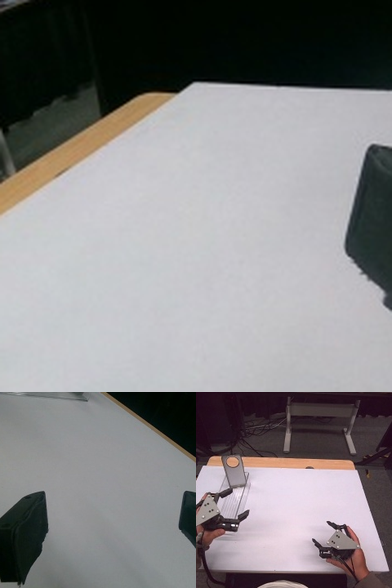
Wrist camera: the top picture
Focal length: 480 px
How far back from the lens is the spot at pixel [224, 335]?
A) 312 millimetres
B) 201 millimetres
A) 312 millimetres
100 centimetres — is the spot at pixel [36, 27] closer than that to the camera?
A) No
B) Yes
A) No
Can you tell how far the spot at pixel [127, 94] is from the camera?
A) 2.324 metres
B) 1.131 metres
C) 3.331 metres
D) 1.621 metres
D) 1.621 metres
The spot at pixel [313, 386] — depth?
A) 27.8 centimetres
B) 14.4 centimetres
A) 27.8 centimetres
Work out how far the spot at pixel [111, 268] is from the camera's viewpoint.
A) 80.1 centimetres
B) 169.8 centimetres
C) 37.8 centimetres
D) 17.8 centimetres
C) 37.8 centimetres
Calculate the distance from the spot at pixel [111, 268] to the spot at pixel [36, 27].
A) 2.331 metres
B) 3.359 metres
A) 2.331 metres
